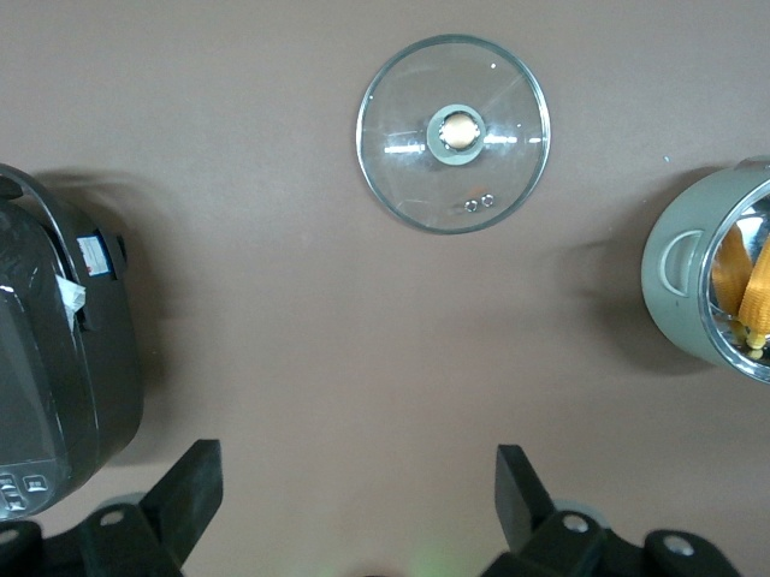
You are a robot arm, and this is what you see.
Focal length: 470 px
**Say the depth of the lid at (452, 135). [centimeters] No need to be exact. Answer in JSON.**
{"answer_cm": 55}

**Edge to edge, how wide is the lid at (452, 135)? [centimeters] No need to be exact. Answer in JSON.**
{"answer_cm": 24}

